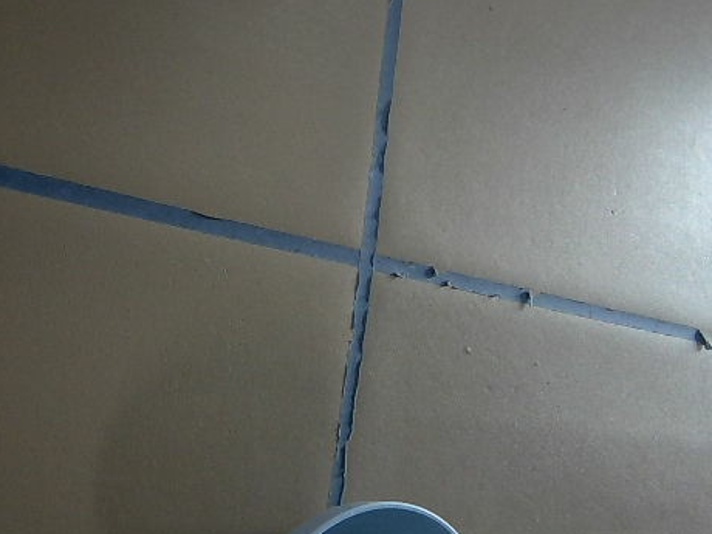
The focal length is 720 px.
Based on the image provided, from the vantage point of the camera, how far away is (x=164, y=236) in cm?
35.5

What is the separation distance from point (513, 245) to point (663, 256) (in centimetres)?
15.0

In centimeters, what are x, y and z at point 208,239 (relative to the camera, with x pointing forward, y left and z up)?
(36.7, 7.6, 1.4)

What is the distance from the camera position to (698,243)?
22.50 inches

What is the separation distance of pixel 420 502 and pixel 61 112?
0.940 ft

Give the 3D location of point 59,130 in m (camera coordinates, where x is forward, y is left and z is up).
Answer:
(0.333, 0.139, 0.064)

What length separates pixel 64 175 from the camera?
13.12 inches

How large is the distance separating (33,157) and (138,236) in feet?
0.195

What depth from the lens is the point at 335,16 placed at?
41.5cm

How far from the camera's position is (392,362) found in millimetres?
418

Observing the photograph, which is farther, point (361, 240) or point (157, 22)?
point (361, 240)

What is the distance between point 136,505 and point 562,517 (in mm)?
279

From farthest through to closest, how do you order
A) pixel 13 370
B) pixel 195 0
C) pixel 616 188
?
pixel 616 188 → pixel 195 0 → pixel 13 370

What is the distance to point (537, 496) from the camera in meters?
0.466

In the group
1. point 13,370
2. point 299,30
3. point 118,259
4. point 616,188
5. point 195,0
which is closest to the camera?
point 13,370

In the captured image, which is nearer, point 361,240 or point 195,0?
point 195,0

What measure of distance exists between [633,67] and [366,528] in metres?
0.396

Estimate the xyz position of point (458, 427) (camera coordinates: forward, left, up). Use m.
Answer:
(0.439, -0.062, -0.097)

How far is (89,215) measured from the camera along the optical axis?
33.8cm

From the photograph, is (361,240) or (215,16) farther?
(361,240)

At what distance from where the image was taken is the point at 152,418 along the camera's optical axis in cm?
34.6

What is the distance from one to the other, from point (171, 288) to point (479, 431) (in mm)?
211

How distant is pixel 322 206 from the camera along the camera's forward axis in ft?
1.319
